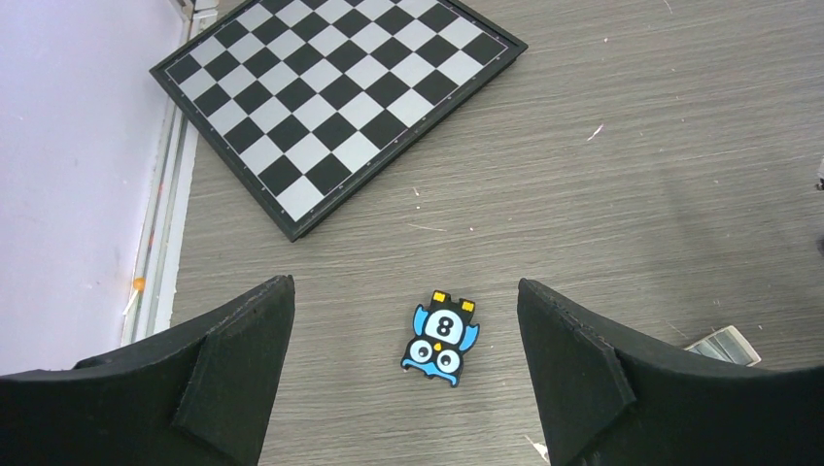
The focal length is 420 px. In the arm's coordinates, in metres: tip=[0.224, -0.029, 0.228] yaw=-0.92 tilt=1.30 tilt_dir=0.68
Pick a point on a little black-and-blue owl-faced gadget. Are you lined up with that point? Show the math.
Little black-and-blue owl-faced gadget: pixel (438, 336)
Going straight down, the gripper lands at: (439, 362)
Offset right in the picture: about -0.001 m
Offset up in the picture: about 0.021 m
Picture right, in the arm's axes = (cos(yaw), sin(yaw)) = (cos(-0.92), sin(-0.92)) = (0.606, -0.796)
Picture up, in the arm's axes = (-sin(yaw), cos(yaw)) = (0.796, 0.606)
Move = offset right * picture right + offset up * picture up = -0.001 * (0.606, -0.796) + 0.021 * (0.796, 0.606) = (0.016, 0.014) m
New position = tip + move = (0.224, -0.029) + (0.016, 0.014) = (0.240, -0.015) m
Length of the move = sqrt(0.016^2 + 0.014^2) = 0.021 m
Lined up (within 0.02 m)? 0.021 >= 0.02, so no
